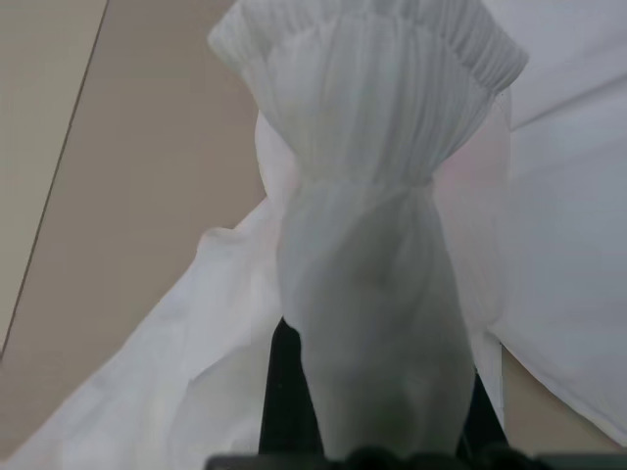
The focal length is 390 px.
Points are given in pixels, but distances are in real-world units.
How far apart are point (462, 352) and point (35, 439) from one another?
219mm

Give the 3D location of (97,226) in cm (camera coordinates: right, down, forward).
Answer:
(-12.4, -0.5, 22.1)

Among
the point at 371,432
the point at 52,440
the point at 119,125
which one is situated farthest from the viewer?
the point at 119,125

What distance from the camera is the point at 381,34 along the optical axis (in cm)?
8.7

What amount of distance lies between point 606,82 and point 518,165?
6.1 cm

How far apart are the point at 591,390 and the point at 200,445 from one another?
15.7 centimetres

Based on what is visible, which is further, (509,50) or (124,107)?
(124,107)

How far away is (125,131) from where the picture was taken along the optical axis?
0.799 feet

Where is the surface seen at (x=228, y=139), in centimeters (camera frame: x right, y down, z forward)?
(-5.0, -5.6, 22.6)

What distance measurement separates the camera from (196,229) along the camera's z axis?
20.9 cm

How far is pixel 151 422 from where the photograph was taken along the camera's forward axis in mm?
165

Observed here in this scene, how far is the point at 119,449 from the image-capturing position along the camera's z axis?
0.177 meters

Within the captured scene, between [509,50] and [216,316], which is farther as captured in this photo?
[216,316]

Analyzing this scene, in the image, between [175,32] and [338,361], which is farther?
[175,32]

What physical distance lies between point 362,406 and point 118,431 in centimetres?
15.7

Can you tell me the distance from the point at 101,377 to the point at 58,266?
0.239 feet

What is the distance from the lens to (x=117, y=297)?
8.07 inches

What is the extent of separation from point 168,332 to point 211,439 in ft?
0.194

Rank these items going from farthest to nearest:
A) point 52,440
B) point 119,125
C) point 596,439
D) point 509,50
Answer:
point 119,125 > point 52,440 > point 596,439 > point 509,50

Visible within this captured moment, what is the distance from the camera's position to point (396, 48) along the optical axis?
87 millimetres

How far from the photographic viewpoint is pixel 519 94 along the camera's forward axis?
19.3cm

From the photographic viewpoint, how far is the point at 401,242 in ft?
0.283

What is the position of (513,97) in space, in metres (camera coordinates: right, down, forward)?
(0.100, -0.070, 0.193)
